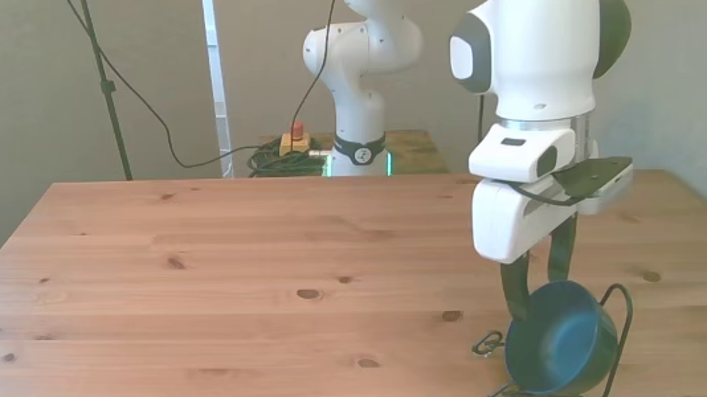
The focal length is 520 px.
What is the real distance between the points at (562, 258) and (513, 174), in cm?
19.4
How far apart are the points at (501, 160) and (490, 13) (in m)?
0.148
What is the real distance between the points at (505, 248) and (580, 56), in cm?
17.7
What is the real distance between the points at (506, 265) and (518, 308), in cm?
5.7
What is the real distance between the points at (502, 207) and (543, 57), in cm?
13.4
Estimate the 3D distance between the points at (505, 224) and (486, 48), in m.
0.174
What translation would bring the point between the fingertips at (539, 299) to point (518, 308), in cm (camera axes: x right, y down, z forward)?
-3.9, 0.4, -3.5
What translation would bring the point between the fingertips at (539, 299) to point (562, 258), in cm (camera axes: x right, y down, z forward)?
2.8, -4.6, 0.4
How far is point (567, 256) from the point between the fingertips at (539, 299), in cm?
5.8
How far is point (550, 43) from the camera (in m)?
0.446
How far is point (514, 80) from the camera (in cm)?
47.8
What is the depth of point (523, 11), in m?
0.450
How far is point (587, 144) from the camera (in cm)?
48.4
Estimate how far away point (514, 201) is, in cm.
46.5
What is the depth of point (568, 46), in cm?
44.5
